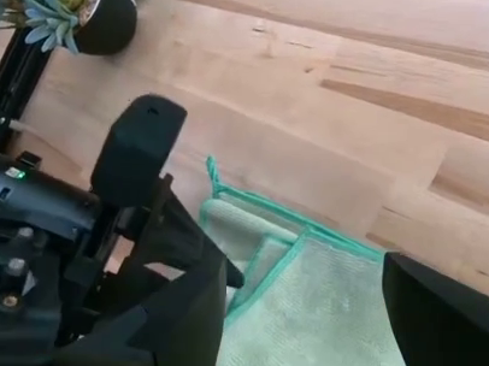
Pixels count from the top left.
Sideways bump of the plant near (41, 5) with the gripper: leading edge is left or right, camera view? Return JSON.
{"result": "left"}

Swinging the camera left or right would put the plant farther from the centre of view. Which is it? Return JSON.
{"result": "right"}

